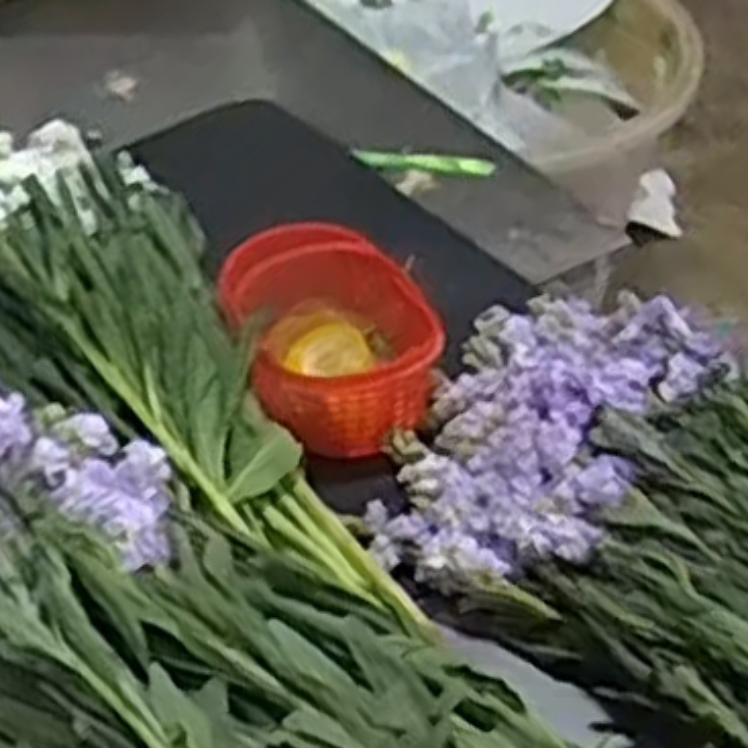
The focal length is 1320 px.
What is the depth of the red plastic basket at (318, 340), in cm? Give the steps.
Edges: (331, 224), (331, 460)
Actual span ≈ 18.2 cm
Span in the image = 460 - 224 = 236 px
Distance = focal length × actual span / span in the image = 1320 × 18.2 / 236 = 101.8 cm
